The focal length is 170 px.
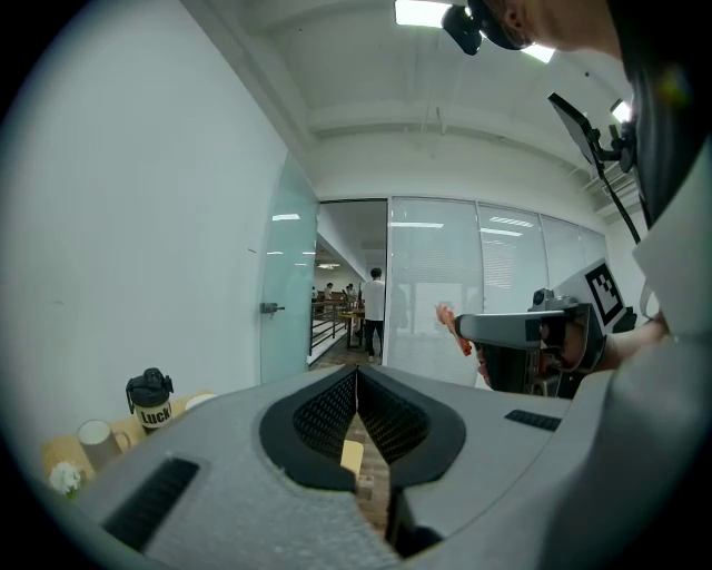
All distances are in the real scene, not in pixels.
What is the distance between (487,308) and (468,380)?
85.4cm

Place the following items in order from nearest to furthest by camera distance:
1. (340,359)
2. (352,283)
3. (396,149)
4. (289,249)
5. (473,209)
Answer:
(289,249) < (473,209) < (396,149) < (340,359) < (352,283)

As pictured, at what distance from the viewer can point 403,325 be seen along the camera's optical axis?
69.28 inches

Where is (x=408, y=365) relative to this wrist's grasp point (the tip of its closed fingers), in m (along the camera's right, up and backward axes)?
(0.572, -0.875, -1.600)

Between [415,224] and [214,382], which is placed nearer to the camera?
[214,382]

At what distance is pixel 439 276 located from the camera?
174.7cm

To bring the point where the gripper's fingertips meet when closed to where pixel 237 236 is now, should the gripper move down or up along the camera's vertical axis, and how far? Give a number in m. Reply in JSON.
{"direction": "up", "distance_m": 0.348}

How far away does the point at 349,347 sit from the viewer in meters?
3.45

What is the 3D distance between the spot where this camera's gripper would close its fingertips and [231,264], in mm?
1128

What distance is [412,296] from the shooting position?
5.824 feet

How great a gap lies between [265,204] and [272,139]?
1.968ft

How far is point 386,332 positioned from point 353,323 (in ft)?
8.12

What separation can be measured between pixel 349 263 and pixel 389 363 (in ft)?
7.09

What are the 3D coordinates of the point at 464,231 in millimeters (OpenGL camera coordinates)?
(1272, 604, -1740)

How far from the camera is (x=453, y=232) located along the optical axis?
176.2cm

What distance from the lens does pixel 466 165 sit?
1781 mm

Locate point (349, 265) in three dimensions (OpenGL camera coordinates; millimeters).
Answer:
(-136, 342, -3412)

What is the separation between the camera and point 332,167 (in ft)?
6.72

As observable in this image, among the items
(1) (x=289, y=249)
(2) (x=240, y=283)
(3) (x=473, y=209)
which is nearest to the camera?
(2) (x=240, y=283)

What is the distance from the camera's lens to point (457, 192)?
1.78 meters

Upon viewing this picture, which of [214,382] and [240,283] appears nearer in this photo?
[214,382]

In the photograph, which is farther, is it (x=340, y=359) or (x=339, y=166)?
(x=340, y=359)

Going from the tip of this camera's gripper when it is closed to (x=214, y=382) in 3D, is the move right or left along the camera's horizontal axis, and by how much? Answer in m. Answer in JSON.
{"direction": "left", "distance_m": 0.829}

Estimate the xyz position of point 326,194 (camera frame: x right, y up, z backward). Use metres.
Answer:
(-0.390, 1.146, -2.025)

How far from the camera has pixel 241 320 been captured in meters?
0.99

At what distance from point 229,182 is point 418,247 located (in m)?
1.81

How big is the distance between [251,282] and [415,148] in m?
2.56
